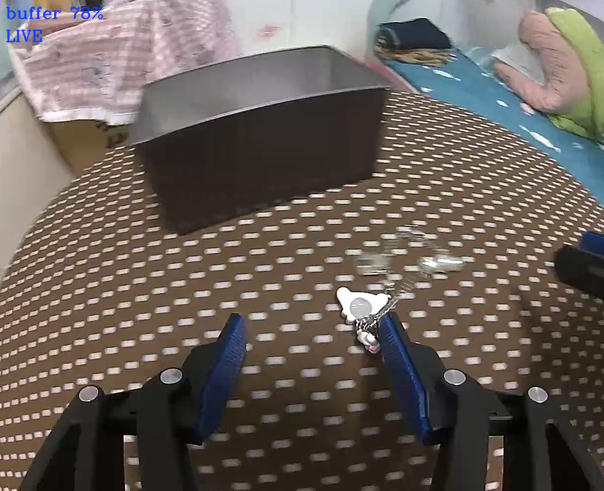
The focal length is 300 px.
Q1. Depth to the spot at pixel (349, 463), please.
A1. From the lens, the spot at pixel (349, 463) is about 99 millimeters away.

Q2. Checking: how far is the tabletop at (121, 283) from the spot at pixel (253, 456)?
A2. The tabletop at (121, 283) and the spot at pixel (253, 456) sit about 121 millimeters from each other.

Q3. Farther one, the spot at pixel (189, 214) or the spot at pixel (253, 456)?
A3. When the spot at pixel (189, 214) and the spot at pixel (253, 456) are compared by camera distance, the farther is the spot at pixel (189, 214).

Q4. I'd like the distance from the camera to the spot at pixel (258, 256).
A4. The spot at pixel (258, 256) has a depth from the camera of 163 millimeters.

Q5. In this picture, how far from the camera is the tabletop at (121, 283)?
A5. The tabletop at (121, 283) has a depth from the camera of 155 millimeters.

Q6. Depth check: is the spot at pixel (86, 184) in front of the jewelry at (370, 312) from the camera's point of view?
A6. no

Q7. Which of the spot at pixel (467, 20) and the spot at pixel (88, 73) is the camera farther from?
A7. Given the spot at pixel (467, 20) and the spot at pixel (88, 73), the farther one from the lens is the spot at pixel (467, 20).

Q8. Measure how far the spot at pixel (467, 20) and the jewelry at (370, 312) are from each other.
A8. Between the spot at pixel (467, 20) and the jewelry at (370, 312), the distance is 1859 millimeters.

